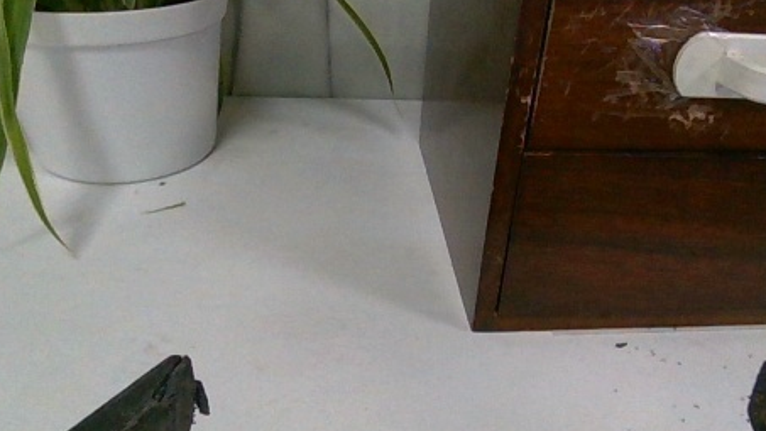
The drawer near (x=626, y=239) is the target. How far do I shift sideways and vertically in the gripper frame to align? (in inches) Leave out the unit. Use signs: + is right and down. +4.2, +4.0
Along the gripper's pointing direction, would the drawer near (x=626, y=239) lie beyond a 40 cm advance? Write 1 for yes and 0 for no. 0
